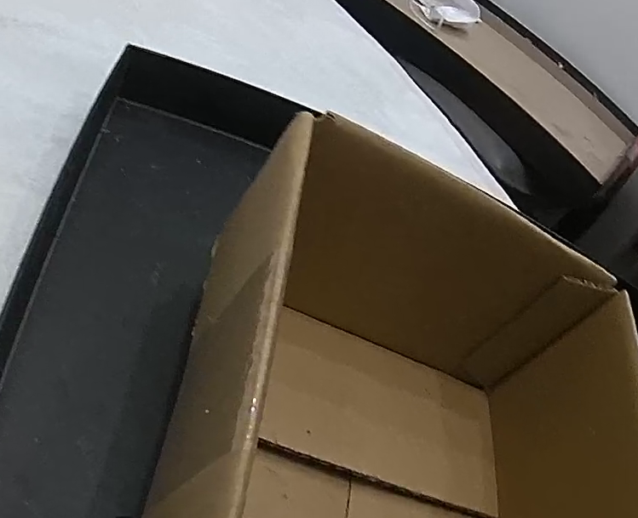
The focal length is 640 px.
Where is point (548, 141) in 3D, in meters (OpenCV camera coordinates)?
(0.204, -0.108, 0.530)

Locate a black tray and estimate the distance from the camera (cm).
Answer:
[54, 362], 20.7 cm

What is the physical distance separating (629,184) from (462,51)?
0.263 m

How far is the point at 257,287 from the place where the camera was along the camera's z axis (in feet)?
0.531

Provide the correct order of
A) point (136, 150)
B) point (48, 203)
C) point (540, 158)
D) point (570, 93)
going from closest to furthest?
point (48, 203) < point (136, 150) < point (540, 158) < point (570, 93)

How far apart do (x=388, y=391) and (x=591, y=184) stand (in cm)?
35.3

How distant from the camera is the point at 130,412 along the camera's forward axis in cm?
21.0

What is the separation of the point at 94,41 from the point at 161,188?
0.128 meters

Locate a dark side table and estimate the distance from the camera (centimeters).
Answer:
[514, 39], 86.8 centimeters

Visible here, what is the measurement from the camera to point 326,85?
1.398 ft

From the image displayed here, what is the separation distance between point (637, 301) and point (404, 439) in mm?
253

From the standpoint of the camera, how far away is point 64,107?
0.297 m

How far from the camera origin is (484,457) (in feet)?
0.884

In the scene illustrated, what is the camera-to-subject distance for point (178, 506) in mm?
140

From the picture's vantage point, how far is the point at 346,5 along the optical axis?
590 millimetres

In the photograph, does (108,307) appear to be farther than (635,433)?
Yes

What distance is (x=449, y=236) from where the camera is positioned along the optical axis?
0.238 meters

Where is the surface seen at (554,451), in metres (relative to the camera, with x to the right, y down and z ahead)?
(0.100, 0.073, 0.241)

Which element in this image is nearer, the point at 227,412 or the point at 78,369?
the point at 227,412
